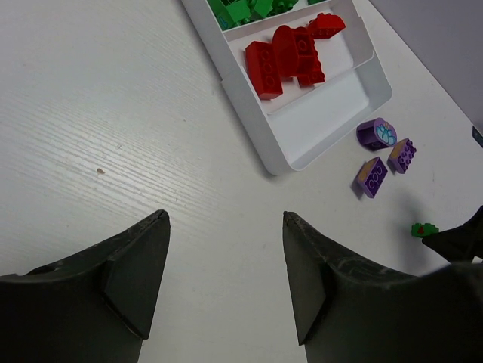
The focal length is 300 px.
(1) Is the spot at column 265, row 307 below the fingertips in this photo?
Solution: Yes
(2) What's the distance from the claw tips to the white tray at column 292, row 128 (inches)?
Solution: About 11.0 in
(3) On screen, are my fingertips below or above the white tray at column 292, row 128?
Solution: Below
